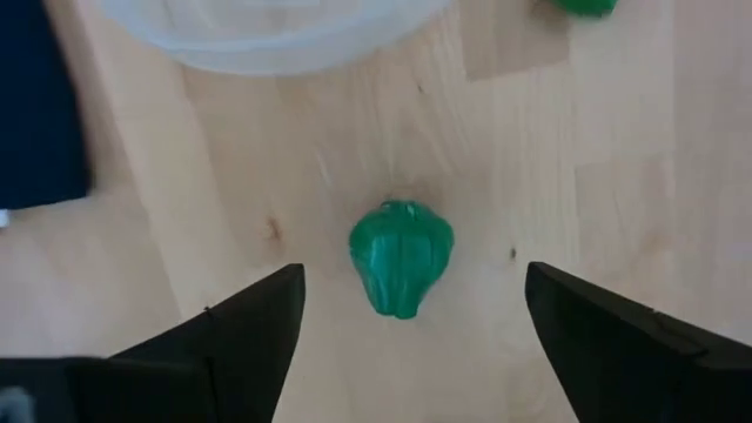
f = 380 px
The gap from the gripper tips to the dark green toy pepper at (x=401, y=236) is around 62 mm.
